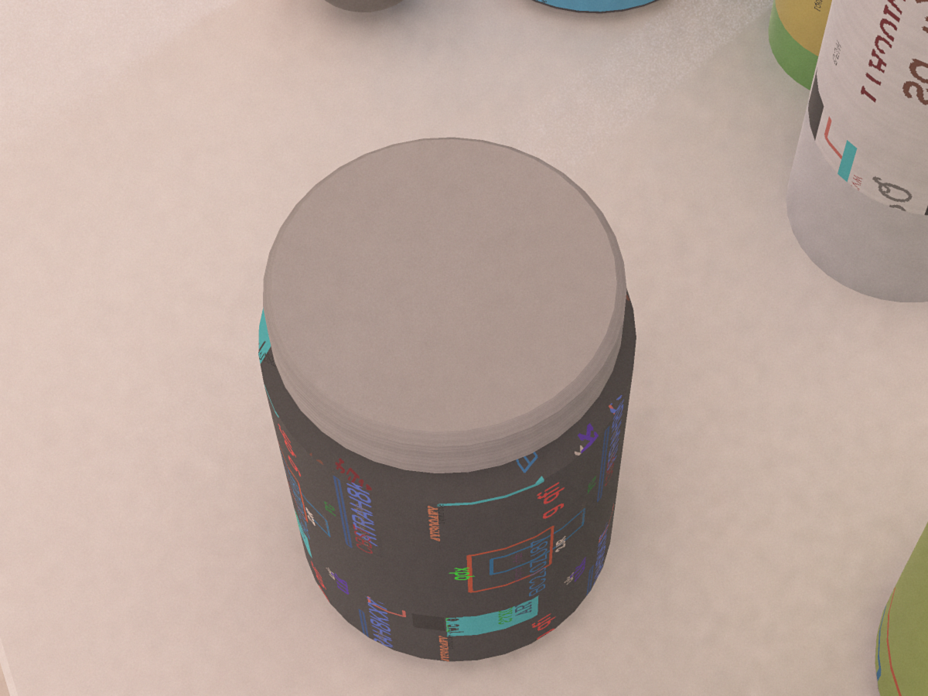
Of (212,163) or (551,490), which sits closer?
(551,490)

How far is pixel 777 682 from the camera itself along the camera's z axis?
0.41 m

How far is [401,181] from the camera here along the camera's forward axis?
344 mm

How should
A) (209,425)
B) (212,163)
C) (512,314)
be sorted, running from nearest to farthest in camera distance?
(512,314) < (209,425) < (212,163)

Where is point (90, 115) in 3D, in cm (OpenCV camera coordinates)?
(-10.5, -6.5, 49.5)

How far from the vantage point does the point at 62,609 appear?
421 millimetres

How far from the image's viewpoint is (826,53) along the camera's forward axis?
41.7 centimetres

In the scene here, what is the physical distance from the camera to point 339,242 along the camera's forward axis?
13.29 inches

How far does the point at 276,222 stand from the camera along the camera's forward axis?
0.47m

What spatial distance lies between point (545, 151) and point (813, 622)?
0.494 ft

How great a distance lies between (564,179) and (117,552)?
157 millimetres

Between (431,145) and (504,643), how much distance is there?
0.12m

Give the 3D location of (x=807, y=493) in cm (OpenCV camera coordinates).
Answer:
(8.4, 3.6, 43.3)

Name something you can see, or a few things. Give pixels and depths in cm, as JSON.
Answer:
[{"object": "jar", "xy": [449, 392], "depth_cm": 32.1}]

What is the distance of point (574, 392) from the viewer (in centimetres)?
32.2

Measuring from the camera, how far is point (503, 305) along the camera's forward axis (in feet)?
1.08

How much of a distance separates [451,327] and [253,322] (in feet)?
0.47

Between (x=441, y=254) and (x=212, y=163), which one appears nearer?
(x=441, y=254)
